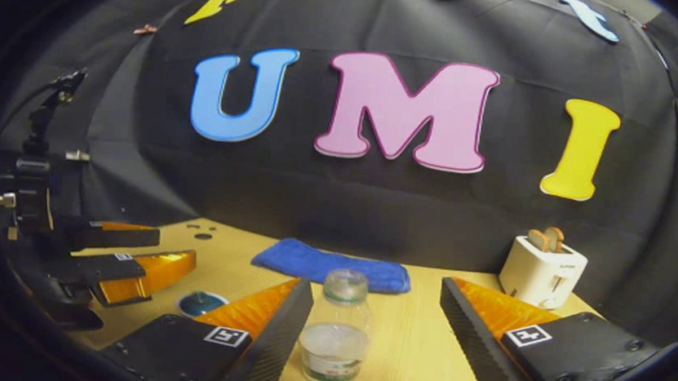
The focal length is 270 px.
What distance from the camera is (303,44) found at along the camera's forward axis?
61.2 centimetres

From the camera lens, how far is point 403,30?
21.60 inches

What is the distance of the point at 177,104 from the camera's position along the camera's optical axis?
0.71 meters

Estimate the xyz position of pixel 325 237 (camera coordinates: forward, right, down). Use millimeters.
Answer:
(694, -35, 136)

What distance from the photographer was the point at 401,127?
23.44 inches

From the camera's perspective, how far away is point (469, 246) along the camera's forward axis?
61.4cm

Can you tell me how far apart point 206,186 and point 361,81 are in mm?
546

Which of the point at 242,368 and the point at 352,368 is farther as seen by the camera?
the point at 352,368

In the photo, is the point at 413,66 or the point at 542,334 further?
the point at 413,66

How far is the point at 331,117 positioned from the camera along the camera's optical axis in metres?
0.63

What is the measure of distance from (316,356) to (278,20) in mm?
850

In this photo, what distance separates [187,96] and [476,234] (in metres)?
0.96

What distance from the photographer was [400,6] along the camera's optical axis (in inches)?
21.11

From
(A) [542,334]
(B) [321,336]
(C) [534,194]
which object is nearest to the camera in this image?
(A) [542,334]

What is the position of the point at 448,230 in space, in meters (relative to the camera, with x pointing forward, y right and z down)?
(0.620, 0.270, 0.110)

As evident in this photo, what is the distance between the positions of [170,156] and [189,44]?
1.448ft

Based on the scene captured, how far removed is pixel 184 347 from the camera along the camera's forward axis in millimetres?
63

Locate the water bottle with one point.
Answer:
(335, 337)
